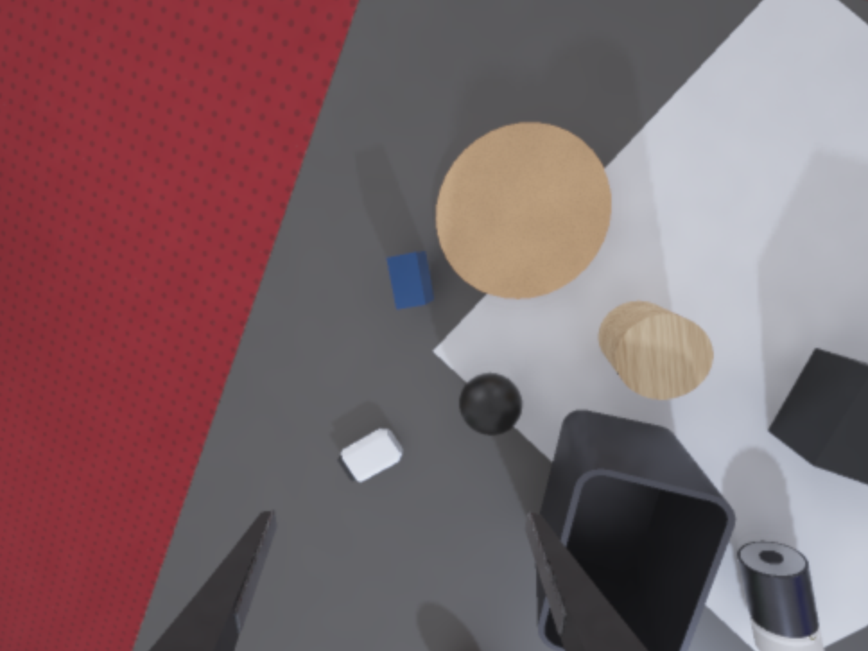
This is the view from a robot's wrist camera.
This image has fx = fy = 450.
how much to move the arm left or right and up or down so it lines up with the block seen at <411, 280>
Reply in plain English.
0.6 centimetres to the right and 5.2 centimetres up in the gripper's own frame.
What move in the gripper's own frame would carry the fingertips to the battery? Reply in plain English.
Estimate: 21.5 centimetres to the right, 11.1 centimetres down and 5.1 centimetres forward.
In the gripper frame, what is the left/right and up/down move toward the bin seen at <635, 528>? Reply in plain English.
About 15.4 centimetres to the right and 10.3 centimetres down.
left/right + up/down from the tool axis to the cylinder
Reply in plain English.
You'd go 12.4 centimetres to the right and 3.5 centimetres up.
Shift the hand to face the coaster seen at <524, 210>: how much over and up or down? Reply in plain English.
That's 7.4 centimetres to the right and 9.2 centimetres up.
